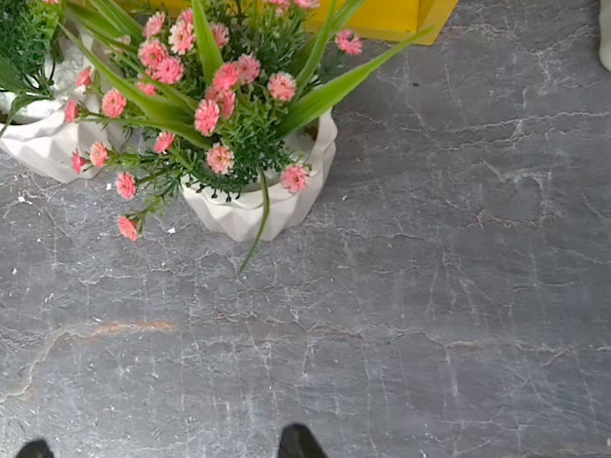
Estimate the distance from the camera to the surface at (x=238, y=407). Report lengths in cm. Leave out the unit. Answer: 30.7
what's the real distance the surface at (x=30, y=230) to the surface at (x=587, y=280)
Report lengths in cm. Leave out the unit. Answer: 33.4
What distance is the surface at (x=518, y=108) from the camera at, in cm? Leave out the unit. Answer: 35.2
